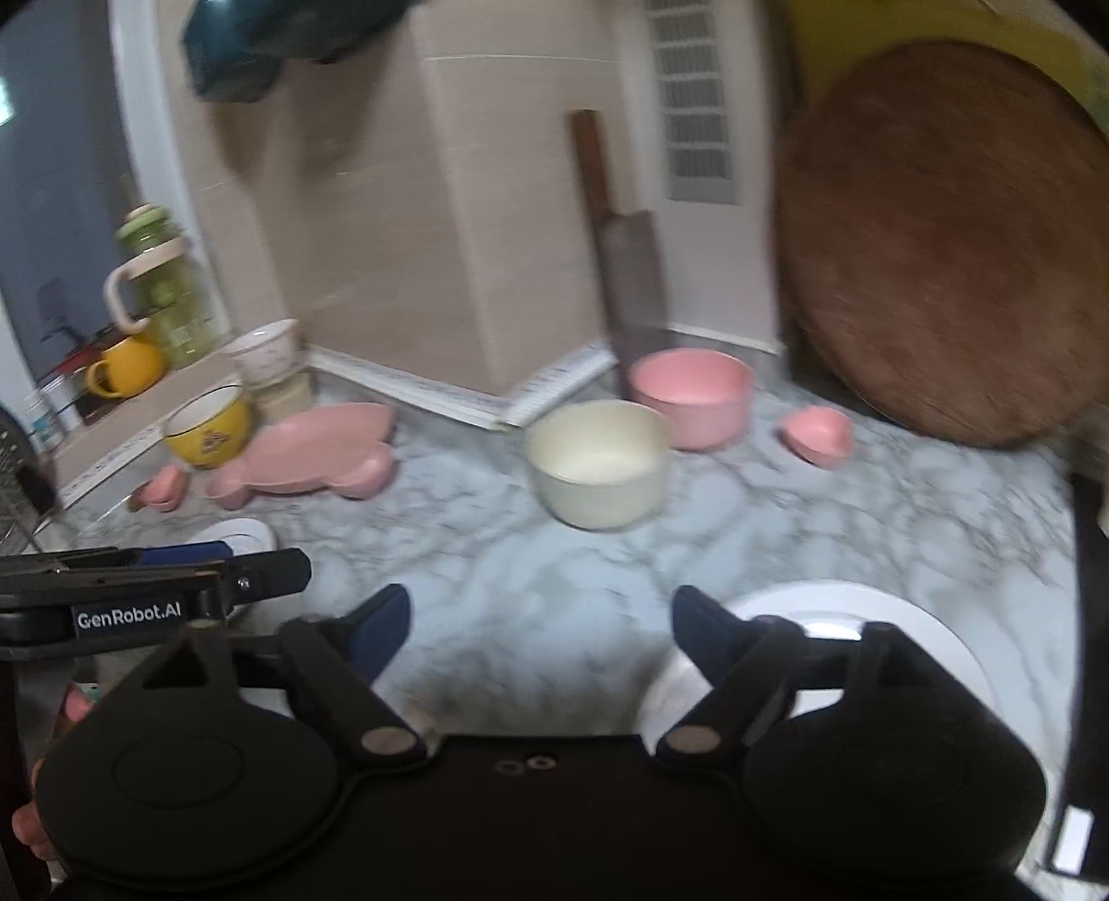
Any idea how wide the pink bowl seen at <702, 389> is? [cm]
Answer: 10.3
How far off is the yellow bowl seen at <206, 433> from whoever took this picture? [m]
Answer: 0.547
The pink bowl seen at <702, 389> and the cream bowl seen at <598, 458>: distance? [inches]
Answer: 5.7
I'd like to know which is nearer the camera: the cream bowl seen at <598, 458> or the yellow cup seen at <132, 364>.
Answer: cream bowl
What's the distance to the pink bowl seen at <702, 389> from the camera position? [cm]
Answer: 50.5
